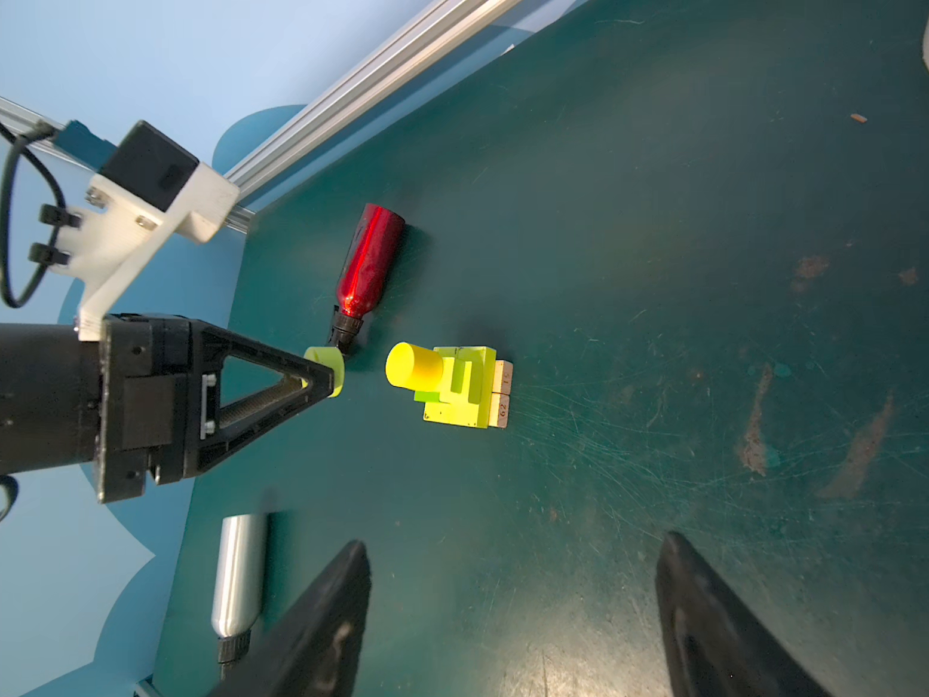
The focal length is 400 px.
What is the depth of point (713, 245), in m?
0.268
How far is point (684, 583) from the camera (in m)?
0.085
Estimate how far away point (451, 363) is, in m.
0.305
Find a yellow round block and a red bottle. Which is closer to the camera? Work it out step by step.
Yellow round block: at (413, 362), depth: about 29.0 cm
Red bottle: at (381, 225), depth: about 44.1 cm
Compare the depths: 29.0 < 44.1
Closer to the camera: yellow round block
